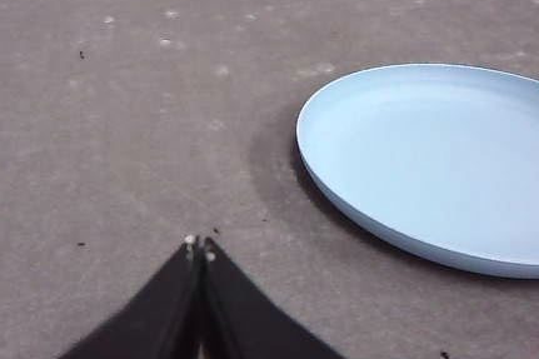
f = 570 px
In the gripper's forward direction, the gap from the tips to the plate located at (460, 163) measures 8.2 inches.
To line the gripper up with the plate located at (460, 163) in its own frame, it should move 6.3 inches right and 2.5 inches down.
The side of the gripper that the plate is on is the right.
